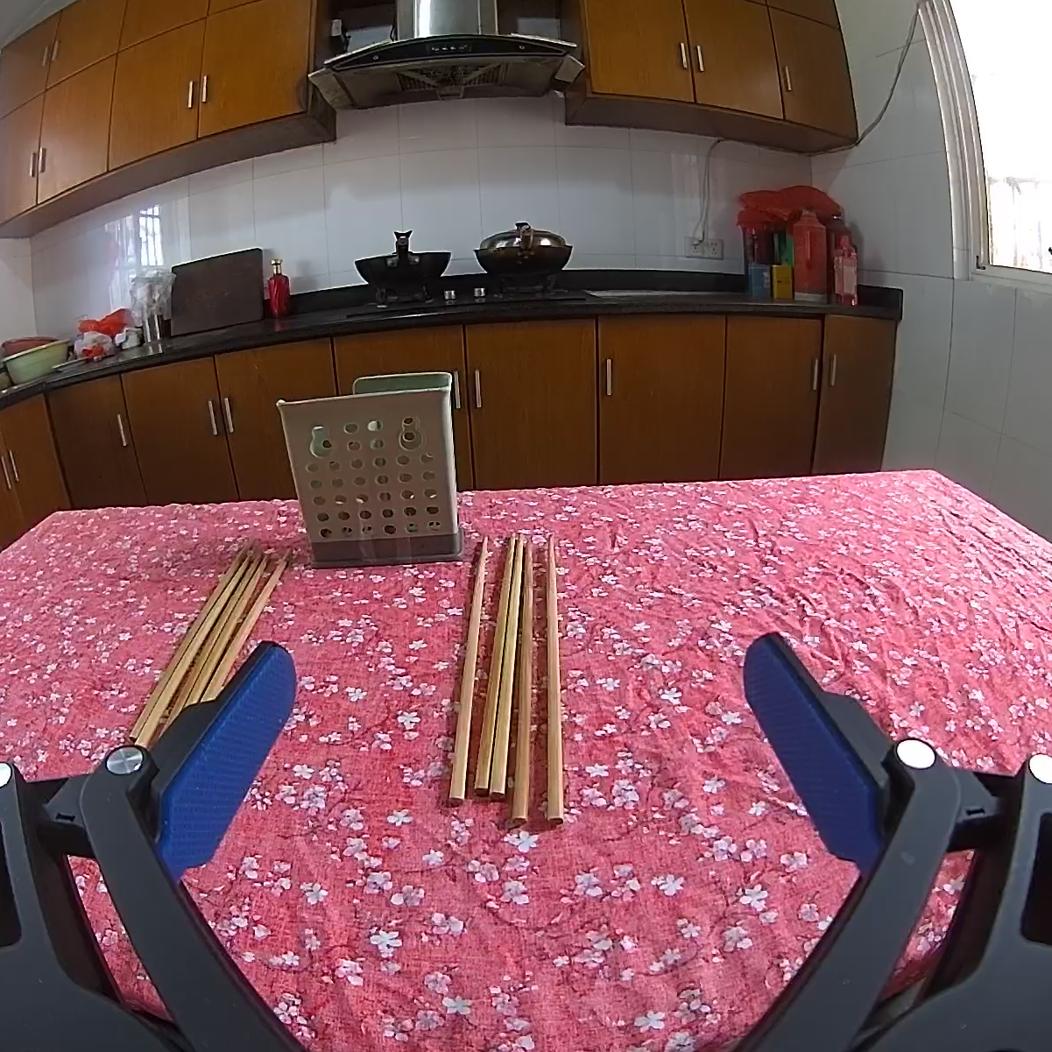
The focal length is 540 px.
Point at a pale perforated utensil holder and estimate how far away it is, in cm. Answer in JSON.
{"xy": [373, 454], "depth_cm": 41.0}
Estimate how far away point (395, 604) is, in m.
0.39
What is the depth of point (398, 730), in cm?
27.3
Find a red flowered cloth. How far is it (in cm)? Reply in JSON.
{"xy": [388, 921], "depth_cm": 16.5}
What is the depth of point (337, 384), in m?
1.52
